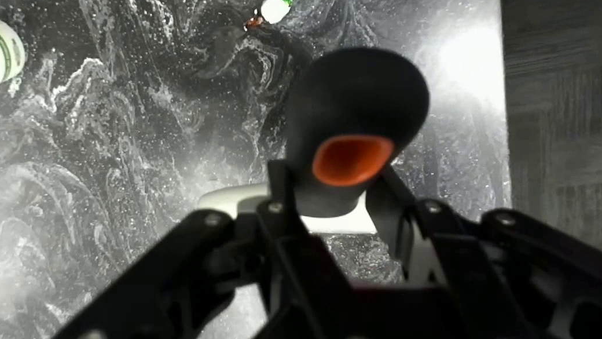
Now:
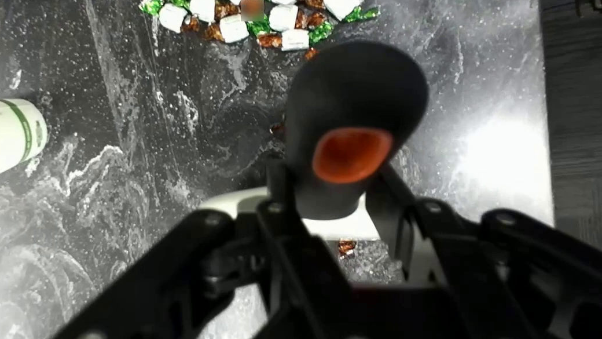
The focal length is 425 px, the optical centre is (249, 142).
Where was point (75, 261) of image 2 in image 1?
[71, 173]
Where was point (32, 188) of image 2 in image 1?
[17, 108]
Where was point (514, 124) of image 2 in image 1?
[469, 3]
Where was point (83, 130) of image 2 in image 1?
[60, 45]
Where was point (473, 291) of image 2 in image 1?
on the gripper
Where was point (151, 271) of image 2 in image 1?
on the gripper
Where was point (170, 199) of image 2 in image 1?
[154, 105]
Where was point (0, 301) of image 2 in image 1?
[4, 218]
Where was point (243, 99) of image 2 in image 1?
out of view
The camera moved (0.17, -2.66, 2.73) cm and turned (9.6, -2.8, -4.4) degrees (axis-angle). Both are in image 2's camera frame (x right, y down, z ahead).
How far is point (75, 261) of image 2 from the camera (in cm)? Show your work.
In image 1: (71, 173)
Lens distortion: small
Corrected for the turn = (71, 173) rotated by (-9.6, 2.8, 4.4) degrees = (86, 232)
Parallax in y = 232 − 261 = -29 px
Pixels from centre = 232 − 142 = 90 px
Depth = (focal length × move down − pixels from centre × move ahead) / parallax = (425 × (-2.66) − 90 × 2.73) / (-29) = (-1130.5 − 245.7) / (-29) = -1376.2 / (-29) = 47.5 cm
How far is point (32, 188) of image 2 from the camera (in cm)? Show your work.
In image 1: (17, 108)
Lens distortion: small
Corrected for the turn = (17, 108) rotated by (-9.6, 2.8, 4.4) degrees = (44, 163)
Parallax in y = 163 − 188 = -25 px
Pixels from centre = 163 − 142 = 21 px
Depth = (focal length × move down − pixels from centre × move ahead) / parallax = (425 × (-2.66) − 21 × 2.73) / (-25) = (-1130.5 − 57.33) / (-25) = -1187.83 / (-25) = 47.5 cm
